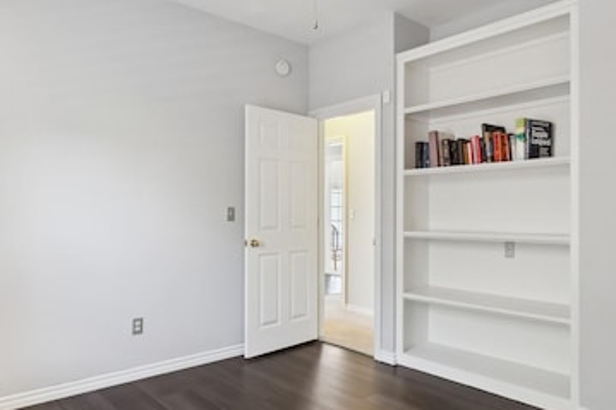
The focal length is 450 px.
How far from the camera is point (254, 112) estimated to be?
148 inches

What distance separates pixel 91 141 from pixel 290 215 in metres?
1.58

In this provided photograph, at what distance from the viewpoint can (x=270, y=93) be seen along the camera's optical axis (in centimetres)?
408

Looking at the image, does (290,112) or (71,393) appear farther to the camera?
(290,112)

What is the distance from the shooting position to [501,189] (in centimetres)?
317

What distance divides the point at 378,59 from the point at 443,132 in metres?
0.81

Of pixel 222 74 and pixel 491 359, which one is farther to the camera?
pixel 222 74

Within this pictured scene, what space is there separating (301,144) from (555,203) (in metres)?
2.17

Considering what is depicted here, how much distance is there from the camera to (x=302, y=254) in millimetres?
4090

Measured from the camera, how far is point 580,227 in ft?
7.76

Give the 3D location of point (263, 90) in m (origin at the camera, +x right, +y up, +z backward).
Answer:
(-0.36, 1.01, -4.03)

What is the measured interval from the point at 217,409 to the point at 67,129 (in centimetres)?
202

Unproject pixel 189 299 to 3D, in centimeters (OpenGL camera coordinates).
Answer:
(-88, -73, -366)

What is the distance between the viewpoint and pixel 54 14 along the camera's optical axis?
10.2 feet

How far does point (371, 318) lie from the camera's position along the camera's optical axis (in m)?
4.96

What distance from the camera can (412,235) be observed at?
340cm

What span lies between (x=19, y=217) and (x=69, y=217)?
26cm

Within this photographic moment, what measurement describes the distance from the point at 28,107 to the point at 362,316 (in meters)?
3.59

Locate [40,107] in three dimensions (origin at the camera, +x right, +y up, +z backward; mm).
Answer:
(-1624, 611, -3060)

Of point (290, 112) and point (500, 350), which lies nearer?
point (500, 350)

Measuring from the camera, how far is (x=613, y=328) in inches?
87.5
